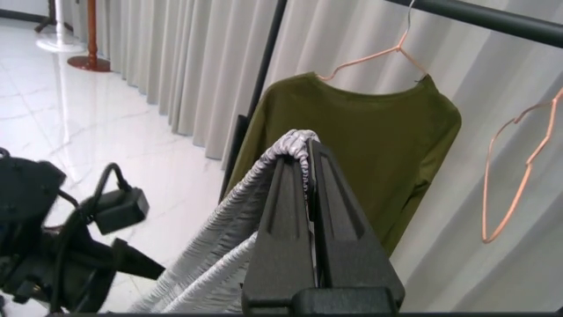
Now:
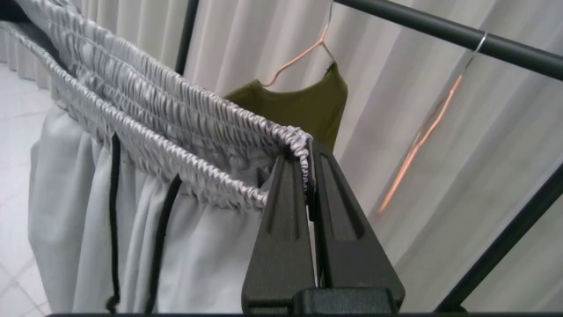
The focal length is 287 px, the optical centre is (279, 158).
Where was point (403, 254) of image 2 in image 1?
[482, 279]
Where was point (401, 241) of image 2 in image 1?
[481, 264]
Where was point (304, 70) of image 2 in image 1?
[378, 74]
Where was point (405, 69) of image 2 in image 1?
[495, 75]
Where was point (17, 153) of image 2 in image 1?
[121, 148]
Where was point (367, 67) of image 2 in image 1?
[448, 74]
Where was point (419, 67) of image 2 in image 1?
[512, 73]
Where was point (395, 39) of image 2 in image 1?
[482, 44]
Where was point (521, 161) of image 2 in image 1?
out of view
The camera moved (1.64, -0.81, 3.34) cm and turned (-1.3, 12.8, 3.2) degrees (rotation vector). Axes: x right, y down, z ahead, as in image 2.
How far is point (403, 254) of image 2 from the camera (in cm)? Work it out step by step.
Same point in image 1: (482, 279)
Lens distortion: small
Corrected for the turn = (482, 279) rotated by (1.3, -12.8, -3.2) degrees = (402, 249)
Disparity in y = 249 − 254 = -5 px, too small to triangulate
Depth ≈ 108.0 cm
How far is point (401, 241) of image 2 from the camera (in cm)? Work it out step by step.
Same point in image 1: (481, 264)
Lens distortion: small
Corrected for the turn = (481, 264) rotated by (1.3, -12.8, -3.2) degrees = (400, 236)
Disparity in y = 236 − 241 = -5 px, too small to triangulate
Depth ≈ 108.5 cm
